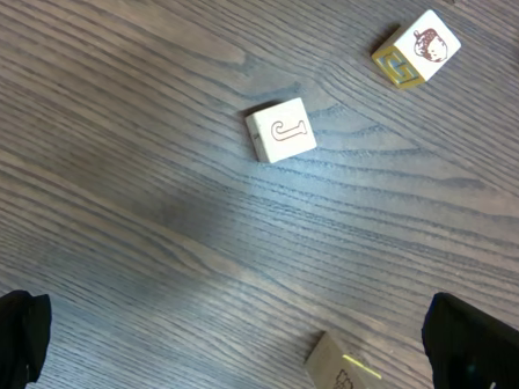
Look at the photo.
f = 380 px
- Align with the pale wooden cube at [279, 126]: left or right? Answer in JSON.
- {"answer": "right"}
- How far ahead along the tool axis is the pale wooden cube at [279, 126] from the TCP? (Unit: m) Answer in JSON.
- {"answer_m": 0.134}
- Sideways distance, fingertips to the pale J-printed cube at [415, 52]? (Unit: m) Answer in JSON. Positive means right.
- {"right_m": 0.112}
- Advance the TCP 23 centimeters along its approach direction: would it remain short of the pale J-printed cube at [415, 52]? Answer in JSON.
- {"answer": false}
